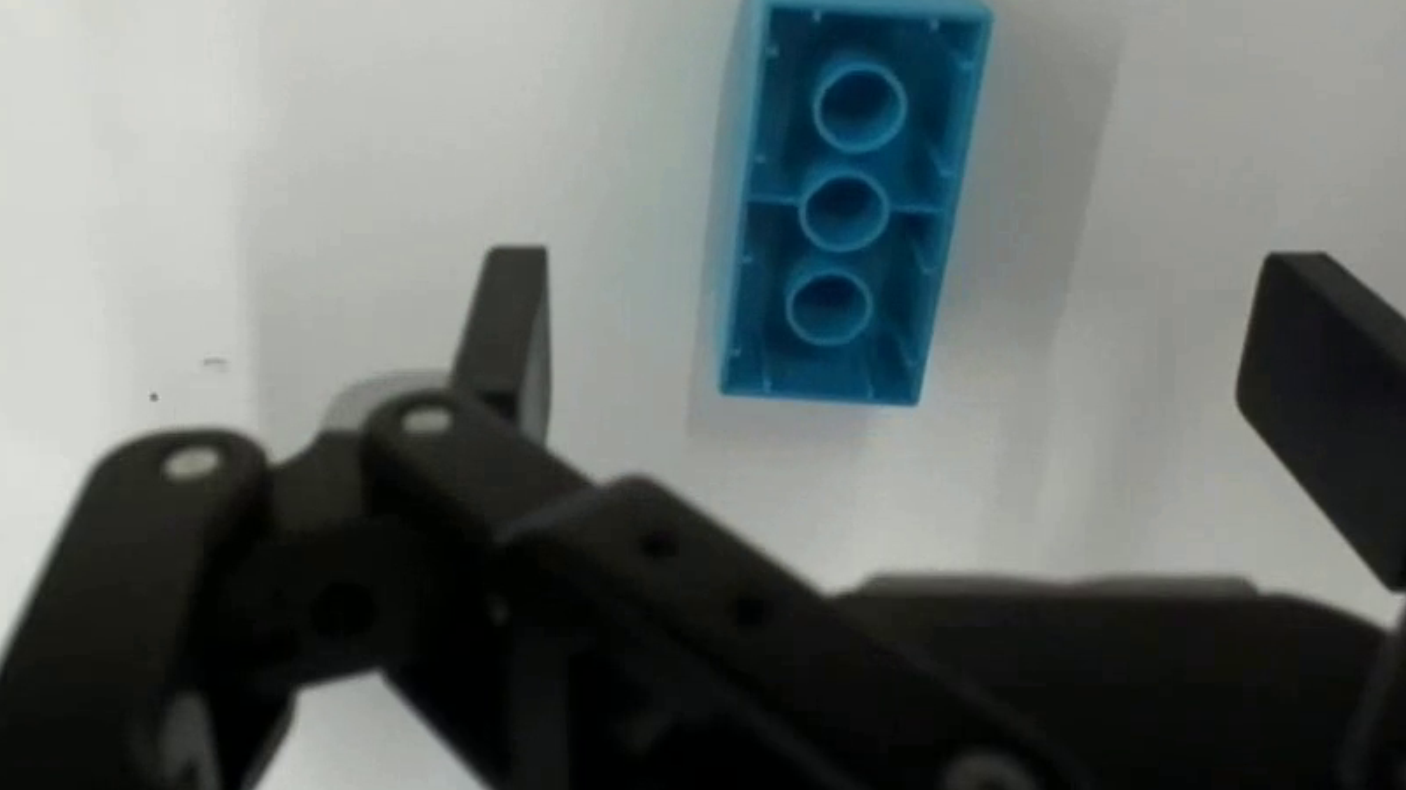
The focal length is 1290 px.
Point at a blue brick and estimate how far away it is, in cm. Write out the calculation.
Pixel: (838, 360)
Edges: (732, 168), (957, 208)
Span in pixels = √((957 - 732)² + (208 - 168)²) = 229 px
Physical span ≈ 3.4 cm
Distance from the camera = focal length × physical span / span in pixels = 1290 × 3.4 / 229 = 19.2 cm
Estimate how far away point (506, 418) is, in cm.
12.4
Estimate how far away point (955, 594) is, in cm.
9.6
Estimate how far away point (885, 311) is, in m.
0.21
